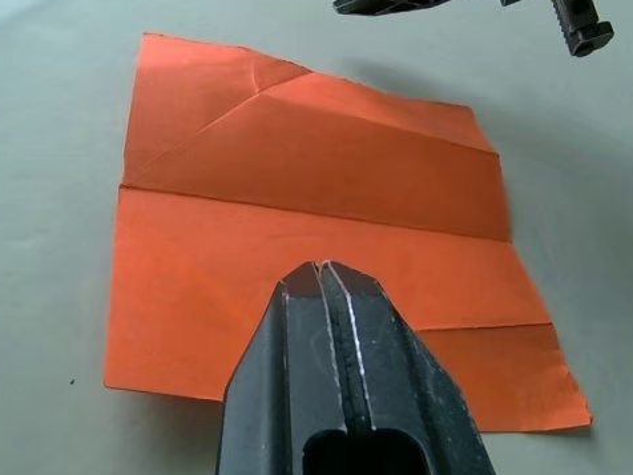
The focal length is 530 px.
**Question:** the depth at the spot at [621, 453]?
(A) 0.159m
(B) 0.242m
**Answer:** (A) 0.159m

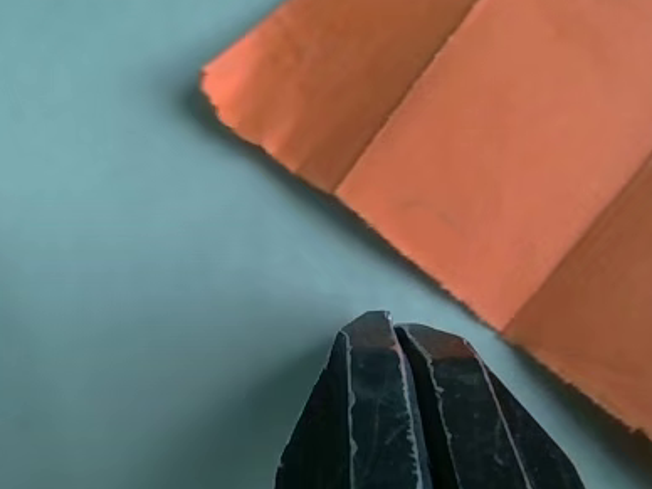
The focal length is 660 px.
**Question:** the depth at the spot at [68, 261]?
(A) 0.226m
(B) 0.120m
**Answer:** (B) 0.120m

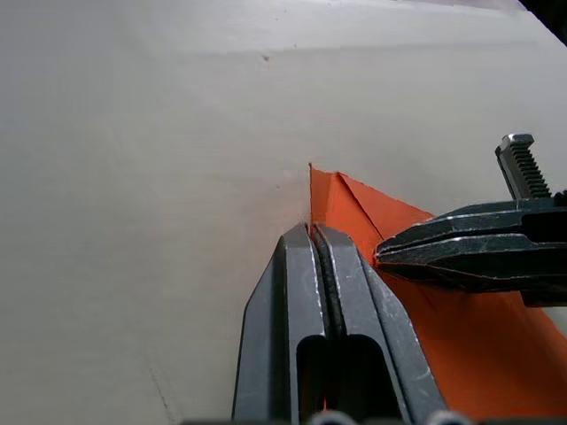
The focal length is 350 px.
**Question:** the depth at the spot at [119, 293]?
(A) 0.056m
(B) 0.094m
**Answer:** (B) 0.094m

